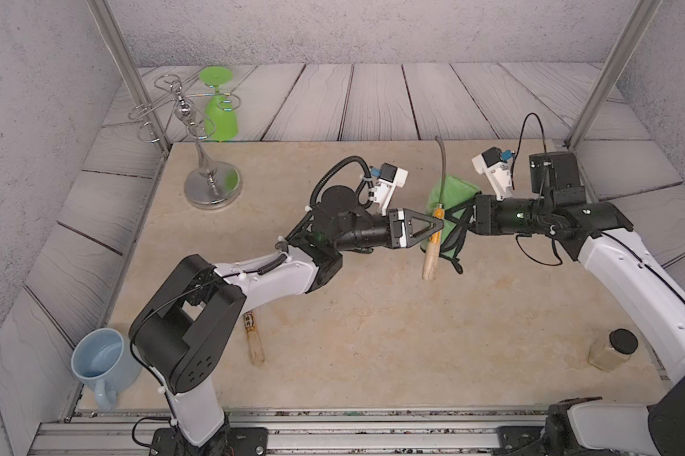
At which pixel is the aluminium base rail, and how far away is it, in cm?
(430, 445), 75.9 cm
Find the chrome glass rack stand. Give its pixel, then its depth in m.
(216, 186), 1.135 m
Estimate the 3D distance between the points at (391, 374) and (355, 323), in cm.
12.4
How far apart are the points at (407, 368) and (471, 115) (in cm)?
69.7
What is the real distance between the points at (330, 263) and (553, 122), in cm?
87.2
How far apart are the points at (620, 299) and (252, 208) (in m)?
0.81
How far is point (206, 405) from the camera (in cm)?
59.3
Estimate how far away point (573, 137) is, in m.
1.24
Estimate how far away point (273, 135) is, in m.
1.26
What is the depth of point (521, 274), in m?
0.97
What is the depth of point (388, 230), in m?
0.72
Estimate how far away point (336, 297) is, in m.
0.94
